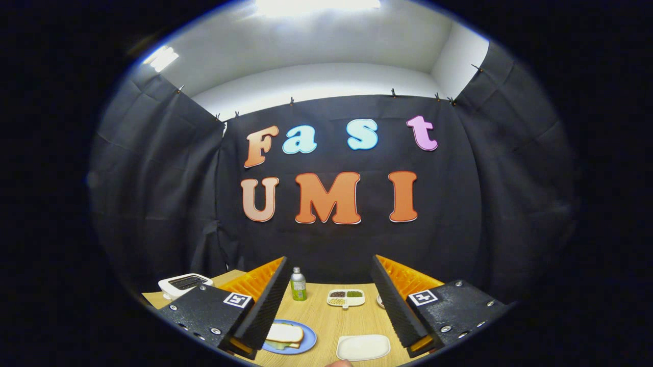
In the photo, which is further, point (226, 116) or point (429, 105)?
point (226, 116)

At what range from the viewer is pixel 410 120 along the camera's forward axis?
3.066ft

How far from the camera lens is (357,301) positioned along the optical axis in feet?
1.71

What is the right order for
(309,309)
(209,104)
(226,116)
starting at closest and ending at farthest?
(309,309) → (226,116) → (209,104)

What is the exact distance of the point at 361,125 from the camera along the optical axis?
963 millimetres

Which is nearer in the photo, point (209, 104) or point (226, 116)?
point (226, 116)

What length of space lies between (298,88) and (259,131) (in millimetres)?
1108

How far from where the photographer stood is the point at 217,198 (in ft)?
3.51

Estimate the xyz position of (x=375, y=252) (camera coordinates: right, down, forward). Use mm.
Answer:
(230, 369, 788)

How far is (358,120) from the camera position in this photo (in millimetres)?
979

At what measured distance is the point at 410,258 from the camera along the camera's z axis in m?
0.75

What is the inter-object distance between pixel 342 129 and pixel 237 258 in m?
1.28

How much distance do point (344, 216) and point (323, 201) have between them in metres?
0.15

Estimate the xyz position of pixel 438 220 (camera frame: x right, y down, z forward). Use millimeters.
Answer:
(591, 193, 768)

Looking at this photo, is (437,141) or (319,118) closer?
(437,141)

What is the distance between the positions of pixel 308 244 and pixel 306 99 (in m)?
1.30

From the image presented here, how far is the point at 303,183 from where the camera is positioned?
937mm

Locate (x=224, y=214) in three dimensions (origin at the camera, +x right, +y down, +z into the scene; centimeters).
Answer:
(-79.1, 20.5, 104.9)

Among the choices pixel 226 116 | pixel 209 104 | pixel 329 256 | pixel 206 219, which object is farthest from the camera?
pixel 209 104

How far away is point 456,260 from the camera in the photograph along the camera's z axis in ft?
2.25

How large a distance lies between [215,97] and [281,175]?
2540mm

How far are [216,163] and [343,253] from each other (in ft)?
3.98

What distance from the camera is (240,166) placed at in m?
1.09
